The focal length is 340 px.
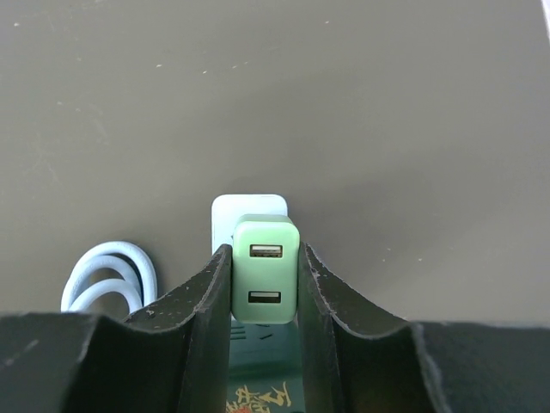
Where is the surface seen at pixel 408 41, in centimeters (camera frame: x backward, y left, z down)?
(-23.3, -9.3, -11.7)

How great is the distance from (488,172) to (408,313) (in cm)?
12.1

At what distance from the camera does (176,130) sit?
0.690 feet

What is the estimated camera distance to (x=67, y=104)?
199 millimetres

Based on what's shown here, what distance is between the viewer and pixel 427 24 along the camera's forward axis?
23.4cm

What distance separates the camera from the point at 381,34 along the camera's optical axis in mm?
229

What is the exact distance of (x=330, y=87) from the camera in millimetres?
225

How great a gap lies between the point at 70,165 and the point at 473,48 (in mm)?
285

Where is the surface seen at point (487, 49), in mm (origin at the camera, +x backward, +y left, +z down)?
(-243, -155, -117)

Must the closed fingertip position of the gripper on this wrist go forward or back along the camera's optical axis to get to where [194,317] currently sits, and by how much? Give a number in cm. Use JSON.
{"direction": "back", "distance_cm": 7.5}

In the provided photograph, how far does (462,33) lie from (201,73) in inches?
7.39

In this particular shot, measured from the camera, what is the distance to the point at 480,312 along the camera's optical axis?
255mm

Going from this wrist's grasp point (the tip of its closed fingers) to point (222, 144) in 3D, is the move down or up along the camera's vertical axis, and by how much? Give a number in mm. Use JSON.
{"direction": "up", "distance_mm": 61}

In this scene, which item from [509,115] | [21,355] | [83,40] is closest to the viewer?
[21,355]

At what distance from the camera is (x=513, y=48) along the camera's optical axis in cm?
24.6

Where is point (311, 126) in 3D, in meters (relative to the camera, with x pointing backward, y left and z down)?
(-0.225, -0.024, -0.056)

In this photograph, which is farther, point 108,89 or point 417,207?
point 417,207

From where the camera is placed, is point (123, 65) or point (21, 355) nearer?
point (21, 355)

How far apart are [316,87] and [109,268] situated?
6.91 inches

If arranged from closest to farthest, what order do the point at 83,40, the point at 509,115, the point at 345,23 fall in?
1. the point at 83,40
2. the point at 345,23
3. the point at 509,115

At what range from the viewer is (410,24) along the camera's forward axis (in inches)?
9.13

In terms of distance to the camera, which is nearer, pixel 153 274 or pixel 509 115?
pixel 153 274

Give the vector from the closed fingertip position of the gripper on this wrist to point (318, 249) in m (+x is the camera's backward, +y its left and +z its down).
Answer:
(-0.082, -0.033, 0.007)

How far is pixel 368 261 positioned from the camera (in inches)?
9.35

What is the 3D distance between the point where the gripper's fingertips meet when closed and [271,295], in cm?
2.3

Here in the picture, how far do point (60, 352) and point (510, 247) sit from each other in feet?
0.993

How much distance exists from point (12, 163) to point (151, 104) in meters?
0.088
